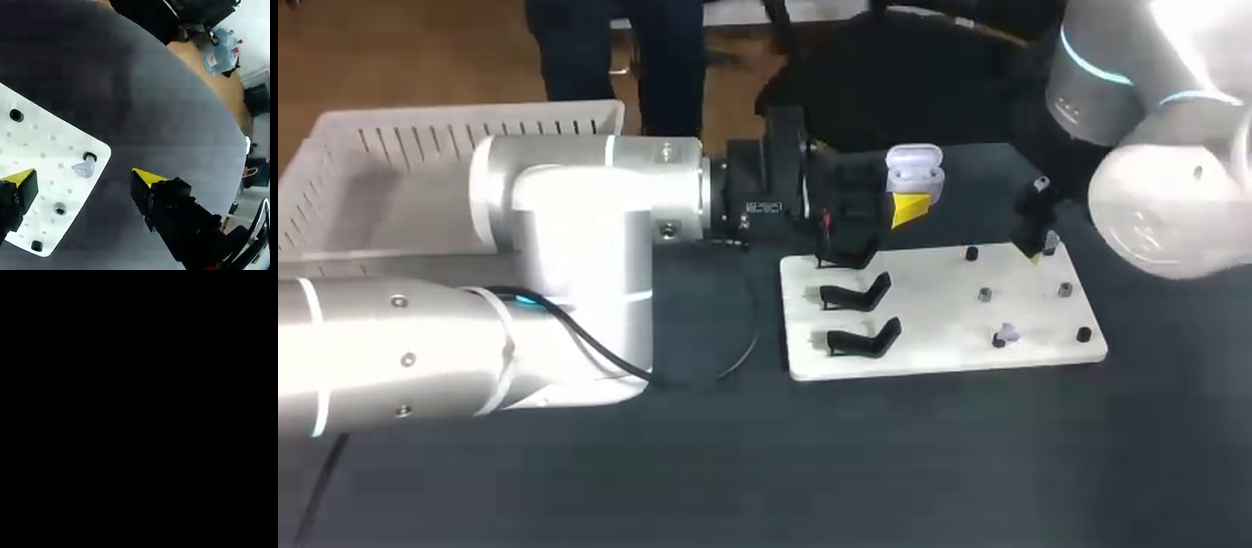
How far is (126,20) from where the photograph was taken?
0.187 metres

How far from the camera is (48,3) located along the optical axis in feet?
0.430

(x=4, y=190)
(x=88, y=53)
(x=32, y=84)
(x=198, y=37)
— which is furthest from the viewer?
(x=198, y=37)

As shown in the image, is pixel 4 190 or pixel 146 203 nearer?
pixel 4 190

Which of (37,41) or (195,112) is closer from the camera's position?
(37,41)

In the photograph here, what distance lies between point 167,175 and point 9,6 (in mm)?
332

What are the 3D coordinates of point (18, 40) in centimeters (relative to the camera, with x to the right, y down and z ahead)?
(-12.8, -11.3, 11.5)

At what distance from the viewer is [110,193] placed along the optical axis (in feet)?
0.528

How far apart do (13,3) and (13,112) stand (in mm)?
184

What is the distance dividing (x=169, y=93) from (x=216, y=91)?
5.582ft

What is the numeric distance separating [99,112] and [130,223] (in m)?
0.143

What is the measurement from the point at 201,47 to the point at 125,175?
6.003ft

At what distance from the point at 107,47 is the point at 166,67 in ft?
0.304

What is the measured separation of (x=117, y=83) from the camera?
171mm

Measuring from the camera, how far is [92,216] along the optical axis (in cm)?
15.0

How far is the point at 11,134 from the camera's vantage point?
4.28 inches

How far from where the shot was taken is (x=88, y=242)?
147 mm

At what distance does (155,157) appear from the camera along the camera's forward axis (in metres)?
0.190

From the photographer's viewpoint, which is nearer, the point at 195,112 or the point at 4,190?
the point at 4,190

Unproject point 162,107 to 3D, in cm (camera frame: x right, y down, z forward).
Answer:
(3.7, -3.5, 19.9)

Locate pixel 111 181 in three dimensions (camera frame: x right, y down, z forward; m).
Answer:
(-0.023, 0.051, 0.162)

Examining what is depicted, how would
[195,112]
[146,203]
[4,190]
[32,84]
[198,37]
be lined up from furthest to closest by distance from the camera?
[198,37], [195,112], [32,84], [146,203], [4,190]

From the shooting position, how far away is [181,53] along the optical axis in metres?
1.337
